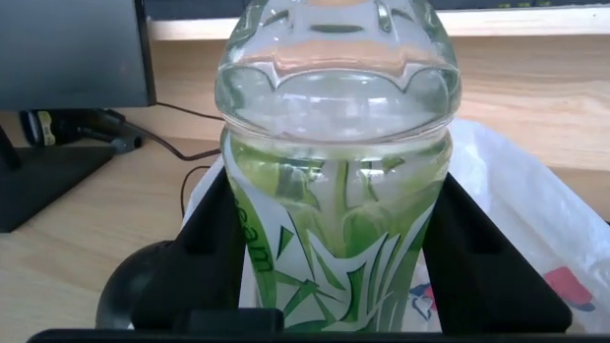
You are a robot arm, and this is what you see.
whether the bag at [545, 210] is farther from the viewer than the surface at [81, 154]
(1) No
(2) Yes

1

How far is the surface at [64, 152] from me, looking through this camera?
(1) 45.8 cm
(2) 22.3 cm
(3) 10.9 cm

1

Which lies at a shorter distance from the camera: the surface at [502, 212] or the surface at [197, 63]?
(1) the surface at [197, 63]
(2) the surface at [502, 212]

2

